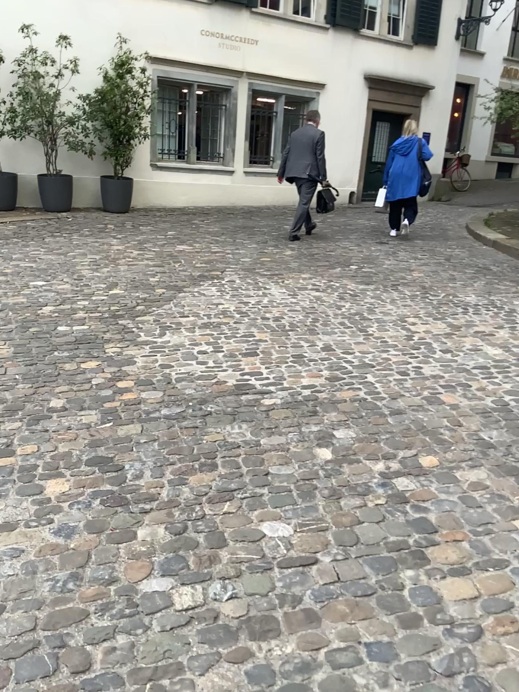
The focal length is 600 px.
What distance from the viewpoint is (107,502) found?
7.44 feet

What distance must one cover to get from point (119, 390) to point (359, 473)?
4.60 feet

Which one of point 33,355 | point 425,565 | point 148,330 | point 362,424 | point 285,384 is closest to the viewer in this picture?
point 425,565

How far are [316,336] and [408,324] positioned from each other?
0.79 metres

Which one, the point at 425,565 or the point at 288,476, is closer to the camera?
the point at 425,565

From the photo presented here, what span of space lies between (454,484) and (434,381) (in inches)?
44.4

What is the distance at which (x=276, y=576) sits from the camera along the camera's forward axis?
6.32ft

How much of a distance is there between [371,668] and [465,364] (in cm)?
250

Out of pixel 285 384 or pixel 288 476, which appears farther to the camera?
pixel 285 384

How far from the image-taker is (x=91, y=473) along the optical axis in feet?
8.04

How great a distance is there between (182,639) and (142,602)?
0.19 metres

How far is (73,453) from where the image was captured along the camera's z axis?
260 centimetres

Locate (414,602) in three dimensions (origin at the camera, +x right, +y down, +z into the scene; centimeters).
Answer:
(47, 78, 183)

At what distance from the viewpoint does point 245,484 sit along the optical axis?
242 cm

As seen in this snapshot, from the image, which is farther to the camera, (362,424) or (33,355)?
(33,355)

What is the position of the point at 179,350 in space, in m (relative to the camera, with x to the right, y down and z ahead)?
(-0.51, 0.03, 3.87)

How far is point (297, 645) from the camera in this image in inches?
65.3

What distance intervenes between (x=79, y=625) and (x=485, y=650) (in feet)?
3.71

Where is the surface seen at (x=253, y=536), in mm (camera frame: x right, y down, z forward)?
(-19, 664, 2111)

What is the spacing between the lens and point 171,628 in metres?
1.71

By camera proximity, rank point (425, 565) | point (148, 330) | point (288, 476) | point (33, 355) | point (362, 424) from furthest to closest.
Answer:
point (148, 330)
point (33, 355)
point (362, 424)
point (288, 476)
point (425, 565)

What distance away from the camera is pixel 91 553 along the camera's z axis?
199cm

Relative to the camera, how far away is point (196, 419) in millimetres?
2961
